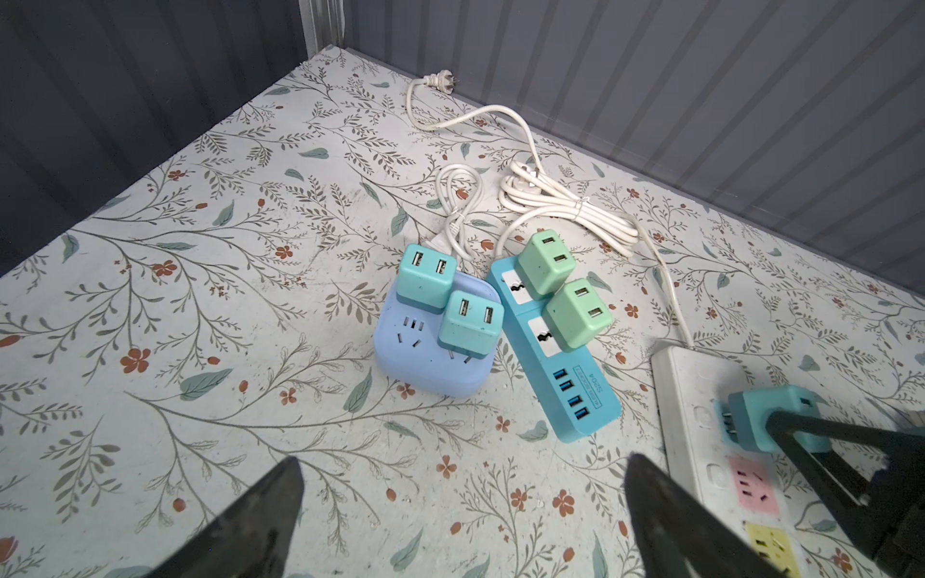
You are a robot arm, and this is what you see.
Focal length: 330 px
Operator: Side offset from my fingertips to the light blue square socket block near (473,316)? (in mm) Leave out the unit. Count right as positive.
Robot: 10
Operator: How far ahead of the fingertips, in the direction they point, is the light blue square socket block near (473,316)? (in mm) Leave out the unit.
Robot: 132
Operator: Side offset from my fingertips to the plug near (425,268)? (in mm) Leave out the unit. Use signs: + is right.
Robot: -24
Operator: How far must I push the gripper forward so the fingertips line up with the plug near (425,268)? (in mm) Leave out the unit.
Robot: 156
